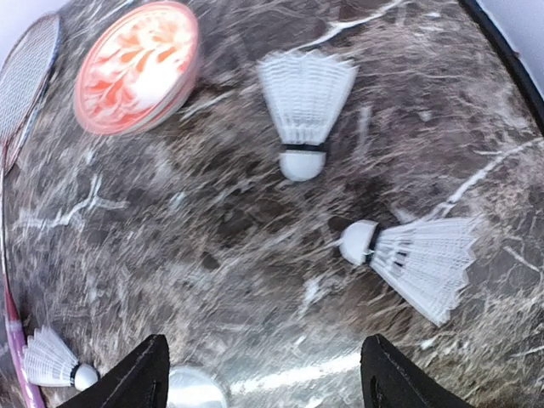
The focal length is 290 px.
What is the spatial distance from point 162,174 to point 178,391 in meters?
0.186

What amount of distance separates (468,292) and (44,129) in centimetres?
46.2

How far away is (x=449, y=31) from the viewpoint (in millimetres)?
184

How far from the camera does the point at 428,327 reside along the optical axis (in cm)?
16.9

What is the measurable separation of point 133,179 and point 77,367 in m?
0.198

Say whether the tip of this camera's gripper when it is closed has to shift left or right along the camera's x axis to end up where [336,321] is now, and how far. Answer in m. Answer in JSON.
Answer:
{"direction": "right", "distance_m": 0.049}

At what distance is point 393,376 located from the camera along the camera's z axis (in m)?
0.068

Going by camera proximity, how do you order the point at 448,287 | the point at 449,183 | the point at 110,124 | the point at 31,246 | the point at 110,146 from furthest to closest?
the point at 31,246 > the point at 110,146 > the point at 110,124 > the point at 449,183 > the point at 448,287

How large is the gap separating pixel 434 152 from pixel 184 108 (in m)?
0.201

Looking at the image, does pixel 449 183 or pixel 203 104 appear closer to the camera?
pixel 449 183

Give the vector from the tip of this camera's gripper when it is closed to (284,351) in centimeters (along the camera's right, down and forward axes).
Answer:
(1.4, 5.4, 9.9)

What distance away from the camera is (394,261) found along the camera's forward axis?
164mm

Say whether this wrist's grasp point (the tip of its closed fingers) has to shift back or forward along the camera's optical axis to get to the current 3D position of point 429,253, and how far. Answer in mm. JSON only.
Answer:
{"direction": "forward", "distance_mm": 51}

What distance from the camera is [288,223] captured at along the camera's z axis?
0.202 m

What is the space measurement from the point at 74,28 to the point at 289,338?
0.461 metres

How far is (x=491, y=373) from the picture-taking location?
0.491 ft

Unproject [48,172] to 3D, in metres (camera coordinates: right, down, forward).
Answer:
(-0.248, -0.037, 0.272)

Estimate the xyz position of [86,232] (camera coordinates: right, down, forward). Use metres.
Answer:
(-0.173, 0.027, 0.247)

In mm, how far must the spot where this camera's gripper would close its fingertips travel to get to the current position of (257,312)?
110

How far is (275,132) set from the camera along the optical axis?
211 mm

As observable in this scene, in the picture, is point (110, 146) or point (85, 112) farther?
point (110, 146)

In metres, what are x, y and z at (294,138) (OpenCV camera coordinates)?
(0.019, -0.042, 0.180)

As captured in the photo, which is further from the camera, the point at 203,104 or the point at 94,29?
the point at 94,29

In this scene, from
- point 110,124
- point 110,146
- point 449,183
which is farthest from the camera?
point 110,146

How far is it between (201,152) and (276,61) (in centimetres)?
9.4

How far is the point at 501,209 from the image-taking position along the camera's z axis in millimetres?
164

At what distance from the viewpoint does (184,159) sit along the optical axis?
22.7cm
